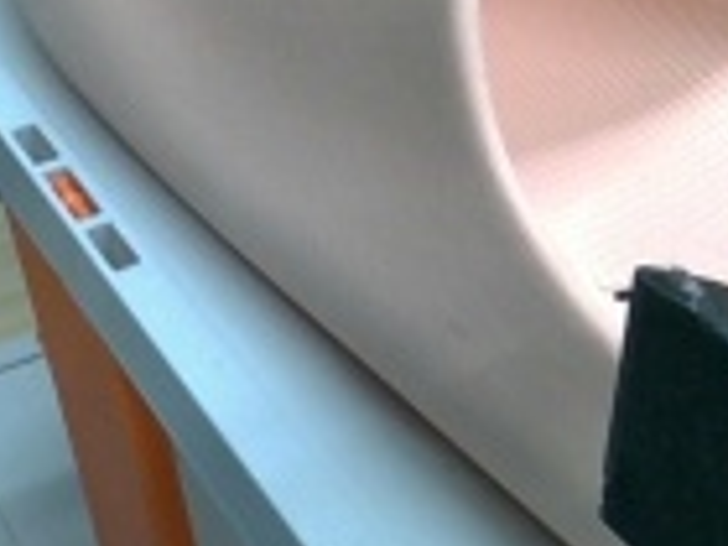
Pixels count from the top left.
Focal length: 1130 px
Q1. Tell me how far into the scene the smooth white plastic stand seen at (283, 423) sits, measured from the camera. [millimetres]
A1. 151 mm

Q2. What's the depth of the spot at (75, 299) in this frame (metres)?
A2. 0.173 m

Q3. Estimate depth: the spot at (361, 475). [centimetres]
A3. 14.9 cm

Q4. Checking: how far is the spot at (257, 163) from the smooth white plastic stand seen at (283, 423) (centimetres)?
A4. 3.6 cm

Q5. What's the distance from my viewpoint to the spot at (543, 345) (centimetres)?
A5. 13.6 cm

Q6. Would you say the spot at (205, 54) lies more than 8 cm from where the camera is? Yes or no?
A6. yes

